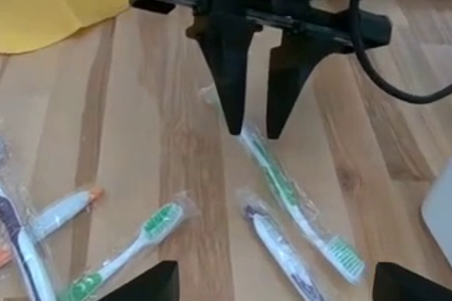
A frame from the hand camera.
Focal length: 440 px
Q: Determine the left-right offset of the yellow cloth-like cone from the fingertips. Reply in plain English.
A: 18.9 cm left to line up with the yellow cloth-like cone.
Q: The distance from the gripper fingertips to the toothbrush located at (x=270, y=234) is what? Tell me briefly.
A: Distance is 18.0 cm.
Q: distance camera the yellow cloth-like cone
Tell me briefly.
A: Roughly 36.6 cm from the viewpoint.
Q: vertical offset of the yellow cloth-like cone from the tool axis in the gripper's own frame? Tell me briefly.
A: Shift 8.9 cm up to line up.
